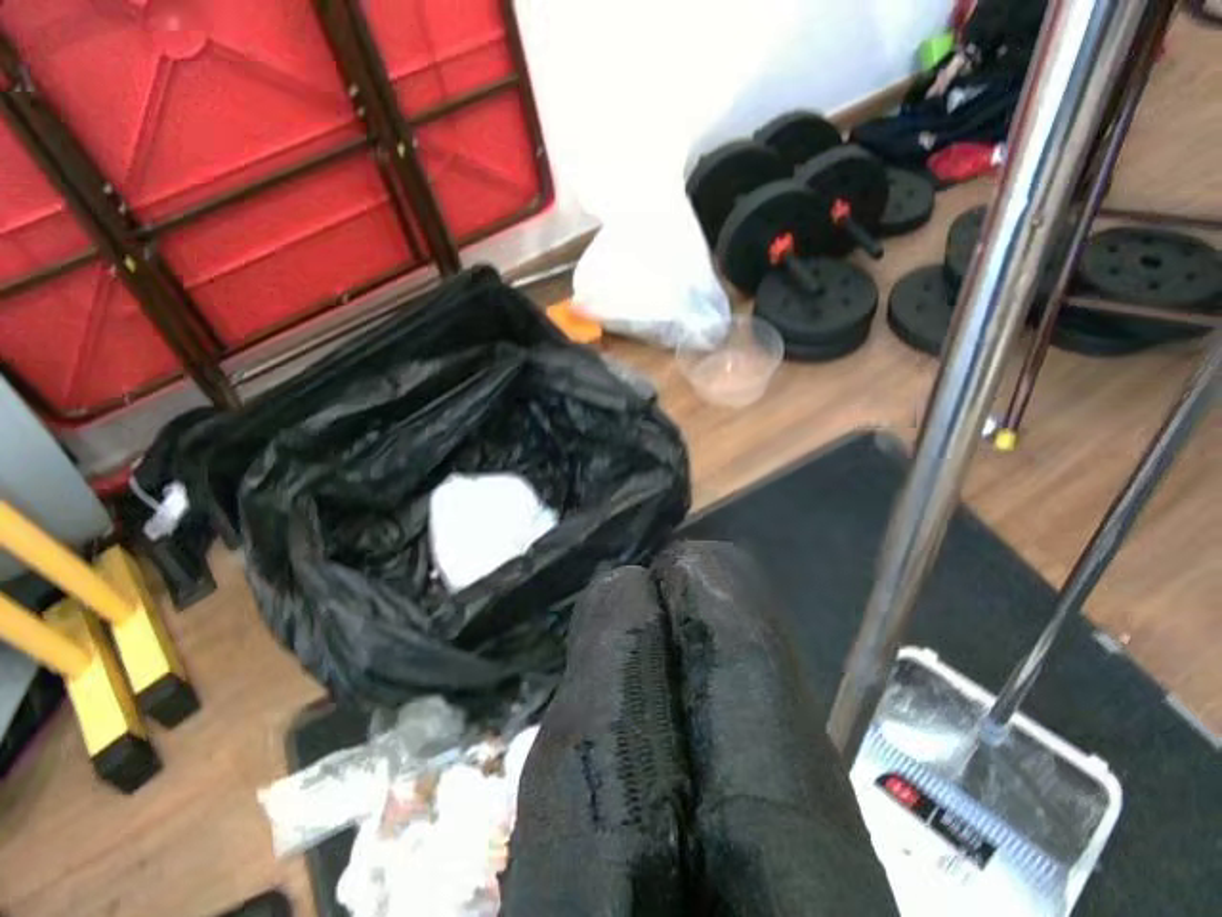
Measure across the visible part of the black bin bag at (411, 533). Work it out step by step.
Actual span ≈ 45.9 cm
Opposite edges: (268, 622), (639, 393)
Span in pixels = √((639 - 268)² + (622 - 393)²) = 436 px
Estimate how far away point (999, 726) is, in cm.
72.9
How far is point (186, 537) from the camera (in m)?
1.095
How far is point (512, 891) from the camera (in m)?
0.066
